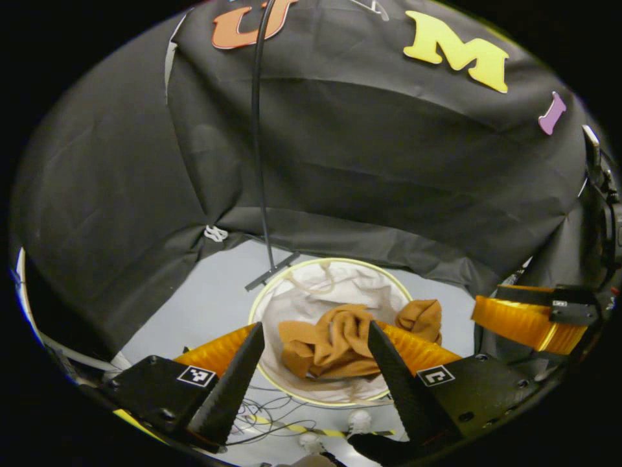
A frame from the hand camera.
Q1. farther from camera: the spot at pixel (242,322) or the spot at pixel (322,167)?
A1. spot at pixel (242,322)

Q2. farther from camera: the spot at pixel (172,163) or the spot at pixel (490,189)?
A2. spot at pixel (172,163)

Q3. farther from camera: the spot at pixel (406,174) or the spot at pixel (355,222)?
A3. spot at pixel (355,222)

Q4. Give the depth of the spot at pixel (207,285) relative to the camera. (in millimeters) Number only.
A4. 875

